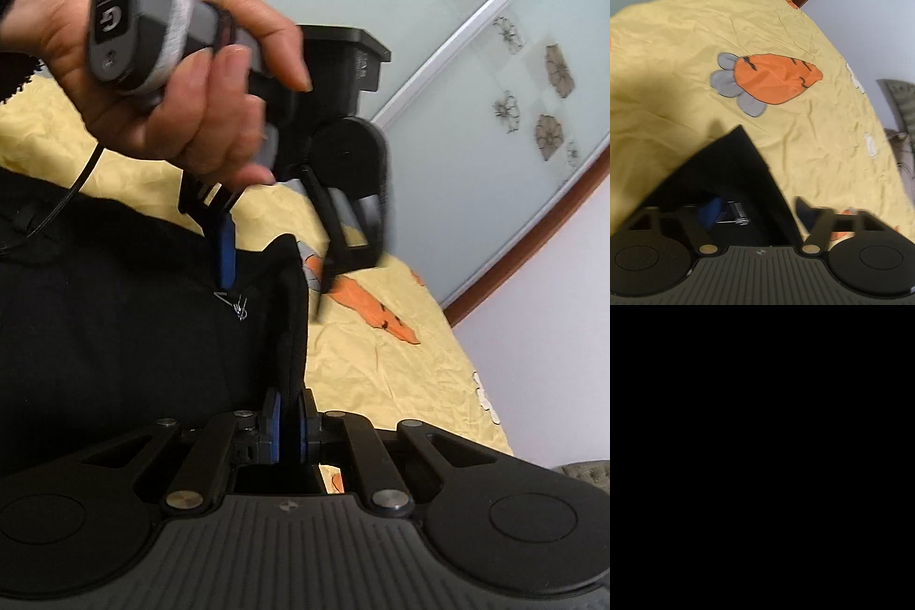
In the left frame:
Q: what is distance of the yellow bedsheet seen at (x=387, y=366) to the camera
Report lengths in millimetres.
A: 351 millimetres or so.
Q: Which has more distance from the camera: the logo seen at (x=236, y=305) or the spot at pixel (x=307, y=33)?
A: That would be the logo seen at (x=236, y=305).
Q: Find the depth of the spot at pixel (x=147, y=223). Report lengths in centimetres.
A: Its depth is about 23.1 centimetres.
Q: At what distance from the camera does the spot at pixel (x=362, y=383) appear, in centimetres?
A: About 30.1 centimetres.
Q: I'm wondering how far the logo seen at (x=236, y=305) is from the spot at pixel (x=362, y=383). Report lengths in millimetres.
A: About 132 millimetres, straight-line.
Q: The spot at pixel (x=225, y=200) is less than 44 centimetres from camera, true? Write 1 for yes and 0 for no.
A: 1
